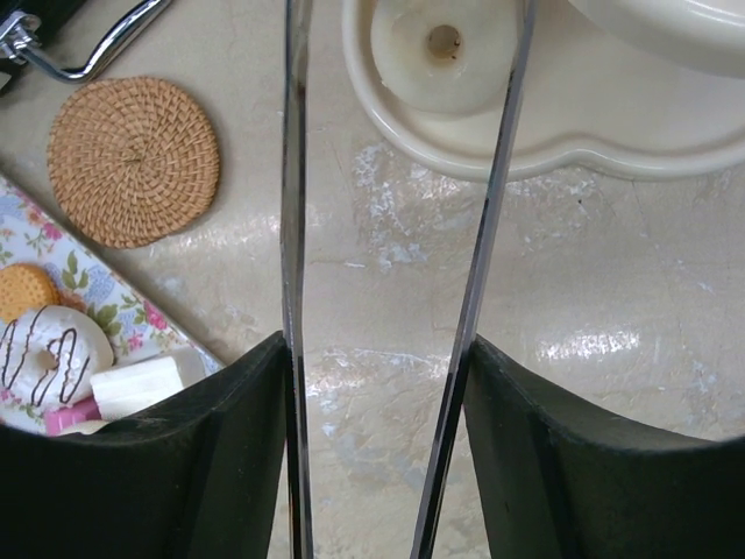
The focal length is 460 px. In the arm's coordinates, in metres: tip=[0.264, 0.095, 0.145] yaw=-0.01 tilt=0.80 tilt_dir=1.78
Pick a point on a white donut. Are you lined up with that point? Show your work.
White donut: pixel (444, 52)
Going straight down, the gripper lands at: (427, 294)
Gap right in the image: about 0.011 m
Gap up in the image: about 0.133 m
Image right, in the arm's axes = (cos(yaw), sin(yaw)) = (cos(-0.01), sin(-0.01)) = (1.000, -0.010)
Image up, in the arm's axes = (-sin(yaw), cos(yaw)) = (0.010, 1.000)
Move = gap right * image right + gap up * image up = 0.011 * (1.000, -0.010) + 0.133 * (0.010, 1.000) = (0.012, 0.133) m
New position = tip + move = (0.264, 0.095) + (0.012, 0.133) = (0.276, 0.228) m
Distance to move = sqrt(0.012^2 + 0.133^2) = 0.134 m
Lined up (within 0.02 m)? 0.134 >= 0.02, so no
